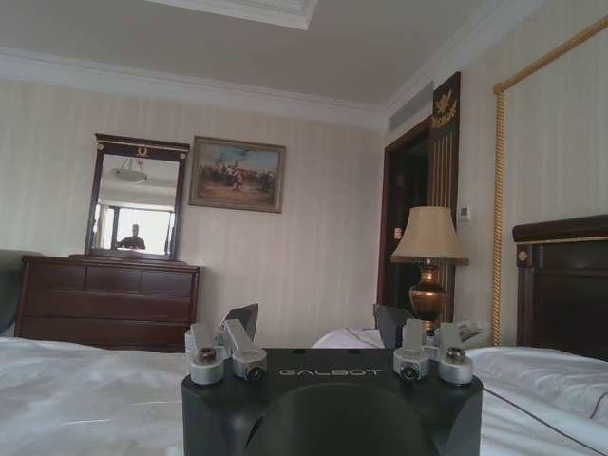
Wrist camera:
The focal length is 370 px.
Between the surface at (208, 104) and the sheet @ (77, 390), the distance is 288 cm.
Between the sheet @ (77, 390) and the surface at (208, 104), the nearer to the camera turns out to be the sheet @ (77, 390).
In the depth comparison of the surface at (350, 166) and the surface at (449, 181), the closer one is the surface at (449, 181).
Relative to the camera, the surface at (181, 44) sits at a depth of 272 cm.
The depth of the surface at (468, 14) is 223 cm.
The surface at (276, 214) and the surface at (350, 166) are 83 cm apart.
